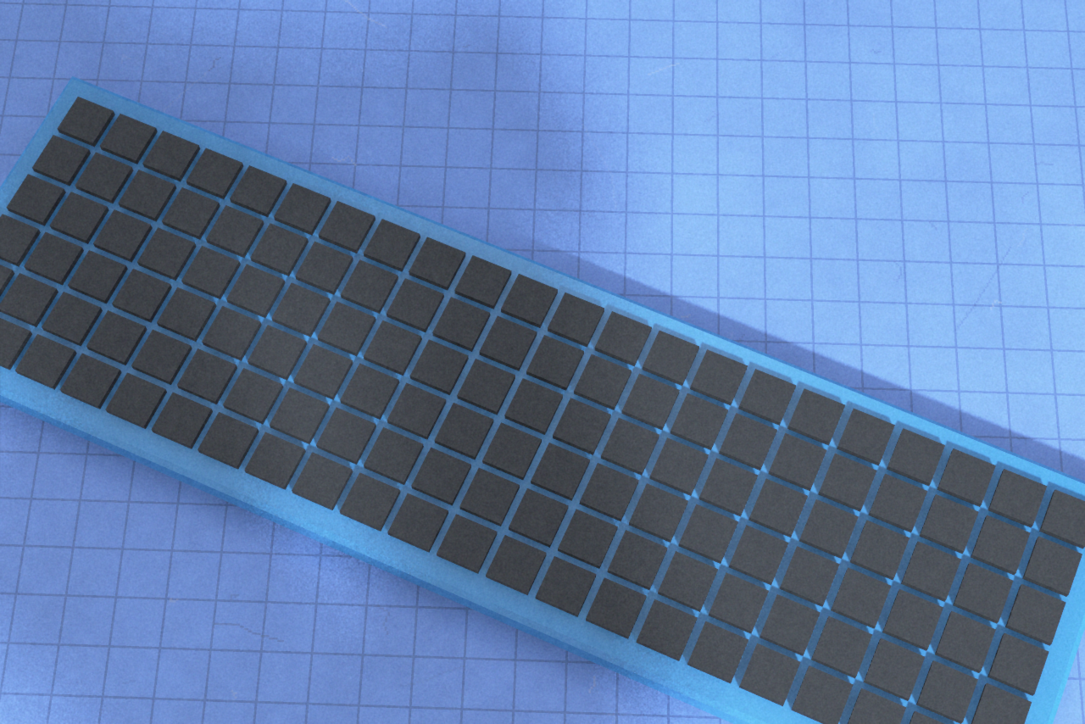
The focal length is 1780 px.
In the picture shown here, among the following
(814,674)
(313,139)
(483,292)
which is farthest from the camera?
(313,139)

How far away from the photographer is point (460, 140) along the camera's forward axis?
2.323 ft

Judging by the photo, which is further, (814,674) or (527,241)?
(527,241)

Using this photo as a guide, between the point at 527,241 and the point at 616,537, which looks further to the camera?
the point at 527,241

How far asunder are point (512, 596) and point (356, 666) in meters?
0.060

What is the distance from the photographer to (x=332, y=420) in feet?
2.107

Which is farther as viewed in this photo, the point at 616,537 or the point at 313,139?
the point at 313,139

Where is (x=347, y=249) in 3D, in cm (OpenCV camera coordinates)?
(-7.4, -4.2, 67.3)

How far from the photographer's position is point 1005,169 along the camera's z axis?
70.1 cm

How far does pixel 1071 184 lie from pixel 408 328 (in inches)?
10.50

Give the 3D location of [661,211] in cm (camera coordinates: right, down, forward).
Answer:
(4.7, -5.9, 69.5)

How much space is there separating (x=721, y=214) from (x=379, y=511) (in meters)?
0.181

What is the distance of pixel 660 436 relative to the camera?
25.29 inches

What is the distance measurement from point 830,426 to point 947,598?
7.3 cm

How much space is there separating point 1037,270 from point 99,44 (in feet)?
1.265

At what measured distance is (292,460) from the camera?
25.05 inches

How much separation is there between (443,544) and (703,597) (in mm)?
92

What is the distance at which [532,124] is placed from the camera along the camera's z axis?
2.333 feet

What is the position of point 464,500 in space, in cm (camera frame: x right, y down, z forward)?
(-2.8, 4.9, 63.0)

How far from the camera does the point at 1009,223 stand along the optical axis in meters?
0.692

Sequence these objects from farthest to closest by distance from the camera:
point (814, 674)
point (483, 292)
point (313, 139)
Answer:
1. point (313, 139)
2. point (483, 292)
3. point (814, 674)

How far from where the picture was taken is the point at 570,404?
64.4 centimetres

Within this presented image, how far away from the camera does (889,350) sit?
67.1 centimetres
